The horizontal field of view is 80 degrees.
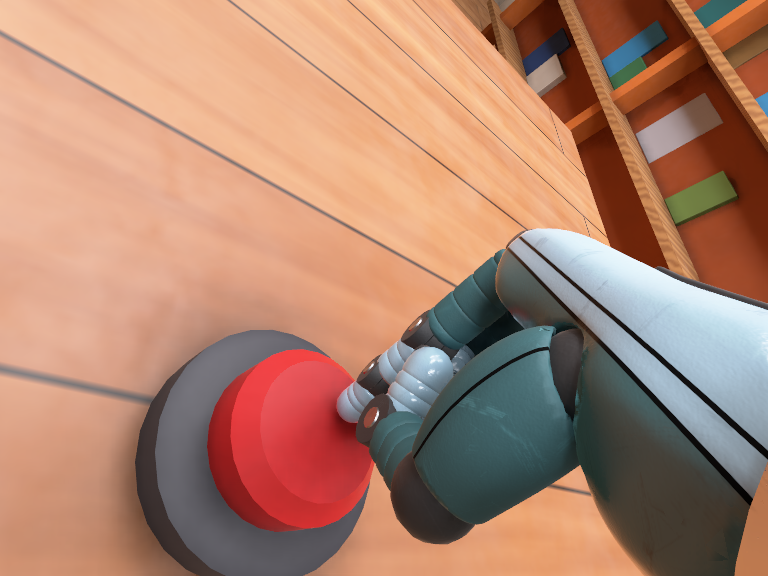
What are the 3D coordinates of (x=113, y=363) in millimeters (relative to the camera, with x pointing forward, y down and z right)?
(150, 25, -88)

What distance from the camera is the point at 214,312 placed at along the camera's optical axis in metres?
0.182

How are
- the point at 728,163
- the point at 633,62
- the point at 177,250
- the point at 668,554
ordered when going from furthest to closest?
the point at 633,62 > the point at 728,163 > the point at 177,250 > the point at 668,554

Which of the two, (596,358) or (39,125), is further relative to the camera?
(39,125)

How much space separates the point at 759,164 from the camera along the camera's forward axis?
5.640 feet

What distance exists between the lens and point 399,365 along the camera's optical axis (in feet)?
0.443

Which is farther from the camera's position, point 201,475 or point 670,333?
point 201,475

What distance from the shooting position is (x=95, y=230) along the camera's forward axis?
0.163 metres

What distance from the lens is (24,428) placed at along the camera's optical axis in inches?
5.03

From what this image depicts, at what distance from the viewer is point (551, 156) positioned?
24.70 inches

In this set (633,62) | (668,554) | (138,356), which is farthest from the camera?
(633,62)

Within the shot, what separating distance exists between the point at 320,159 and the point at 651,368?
237 millimetres

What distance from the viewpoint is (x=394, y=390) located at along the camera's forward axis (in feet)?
0.396

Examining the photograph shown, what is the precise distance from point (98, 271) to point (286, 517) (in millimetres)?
104

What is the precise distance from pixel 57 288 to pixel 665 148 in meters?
2.390

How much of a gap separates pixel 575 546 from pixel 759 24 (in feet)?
7.866

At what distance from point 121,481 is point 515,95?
64.1 cm

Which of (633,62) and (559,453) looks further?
(633,62)

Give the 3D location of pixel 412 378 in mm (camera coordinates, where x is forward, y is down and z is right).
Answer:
(120, 24, 7)

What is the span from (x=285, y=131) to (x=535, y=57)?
3.133m

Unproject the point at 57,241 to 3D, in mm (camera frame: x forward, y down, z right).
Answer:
(153, -16, -109)

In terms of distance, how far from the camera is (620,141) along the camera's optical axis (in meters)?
1.929

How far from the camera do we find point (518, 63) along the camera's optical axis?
290.5cm
